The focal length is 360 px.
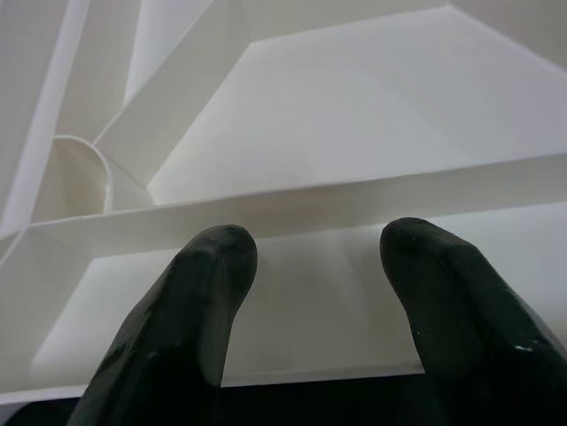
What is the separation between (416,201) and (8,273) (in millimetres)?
135

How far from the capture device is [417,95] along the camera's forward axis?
0.576 ft

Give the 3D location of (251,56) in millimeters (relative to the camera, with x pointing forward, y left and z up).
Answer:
(215, 21, 93)

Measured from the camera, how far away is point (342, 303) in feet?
0.364

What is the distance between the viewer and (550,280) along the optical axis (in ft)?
0.359

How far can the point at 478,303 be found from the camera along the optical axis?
62mm

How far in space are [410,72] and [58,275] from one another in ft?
0.602

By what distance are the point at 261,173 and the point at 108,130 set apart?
6.6 cm

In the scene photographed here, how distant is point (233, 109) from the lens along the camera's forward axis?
186mm

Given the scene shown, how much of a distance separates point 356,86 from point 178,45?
0.091 m

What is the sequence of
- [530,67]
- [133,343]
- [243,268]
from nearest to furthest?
[133,343] → [243,268] → [530,67]

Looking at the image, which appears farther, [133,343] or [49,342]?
[49,342]

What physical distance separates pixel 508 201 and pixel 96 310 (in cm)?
14.7

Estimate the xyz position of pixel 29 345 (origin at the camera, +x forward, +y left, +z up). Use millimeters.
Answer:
(121, 86, -45)

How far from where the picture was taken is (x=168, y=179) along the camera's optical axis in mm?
164

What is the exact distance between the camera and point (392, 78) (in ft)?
0.610

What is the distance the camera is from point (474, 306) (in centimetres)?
6.2

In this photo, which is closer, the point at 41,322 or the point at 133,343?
the point at 133,343

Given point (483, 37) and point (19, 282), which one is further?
point (483, 37)

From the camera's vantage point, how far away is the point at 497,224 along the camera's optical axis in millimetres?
119

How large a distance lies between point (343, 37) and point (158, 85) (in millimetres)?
111

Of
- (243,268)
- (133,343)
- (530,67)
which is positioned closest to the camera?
(133,343)

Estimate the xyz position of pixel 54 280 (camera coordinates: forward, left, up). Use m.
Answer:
(0.128, 0.083, -0.024)
